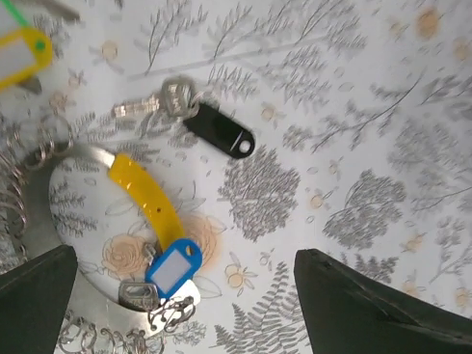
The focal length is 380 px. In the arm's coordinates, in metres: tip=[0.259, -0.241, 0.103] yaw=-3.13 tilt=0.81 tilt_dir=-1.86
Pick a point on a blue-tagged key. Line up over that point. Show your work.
Blue-tagged key: pixel (181, 260)
Where the gripper would land: (142, 224)
Error right in the picture ≈ 0.020 m
Error up in the picture ≈ -0.020 m
Picture right, in the arm's axes = (cos(yaw), sin(yaw)) = (cos(-3.13), sin(-3.13)) = (-1.000, -0.012)
Picture up, in the arm's axes = (-sin(yaw), cos(yaw)) = (0.012, -1.000)
Move = error right · picture right + error up · picture up = 0.020 · (-1.000, -0.012) + (-0.020) · (0.012, -1.000) = (-0.020, 0.020) m
New position = tip + move = (0.259, -0.241) + (-0.020, 0.020) = (0.239, -0.221) m
Distance to move = √((-0.020)² + 0.020²) = 0.028 m
Lined up before moving (within 0.02 m)? 0.028 ≥ 0.02, so no
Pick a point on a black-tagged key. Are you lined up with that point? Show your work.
Black-tagged key: pixel (211, 125)
Where the gripper would land: (142, 224)
Error right in the picture ≈ 0.042 m
Error up in the picture ≈ 0.062 m
Picture right, in the arm's axes = (cos(yaw), sin(yaw)) = (cos(-3.13), sin(-3.13)) = (-1.000, -0.012)
Picture up, in the arm's axes = (-sin(yaw), cos(yaw)) = (0.012, -1.000)
Move = error right · picture right + error up · picture up = 0.042 · (-1.000, -0.012) + 0.062 · (0.012, -1.000) = (-0.041, -0.063) m
New position = tip + move = (0.259, -0.241) + (-0.041, -0.063) = (0.218, -0.304) m
Distance to move = √((-0.041)² + (-0.063)²) = 0.075 m
Lined up (within 0.02 m)? 0.075 ≥ 0.02, so no
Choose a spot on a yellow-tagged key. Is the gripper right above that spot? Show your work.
Yellow-tagged key: pixel (12, 58)
Where the gripper would land: (142, 224)
Error right in the picture ≈ -0.071 m
Error up in the picture ≈ 0.094 m
Picture right, in the arm's axes = (cos(yaw), sin(yaw)) = (cos(-3.13), sin(-3.13)) = (-1.000, -0.012)
Picture up, in the arm's axes = (-sin(yaw), cos(yaw)) = (0.012, -1.000)
Move = error right · picture right + error up · picture up = -0.071 · (-1.000, -0.012) + 0.094 · (0.012, -1.000) = (0.072, -0.093) m
New position = tip + move = (0.259, -0.241) + (0.072, -0.093) = (0.331, -0.334) m
Distance to move = √(0.072² + (-0.093)²) = 0.118 m
Lined up (within 0.02 m)? 0.118 ≥ 0.02, so no
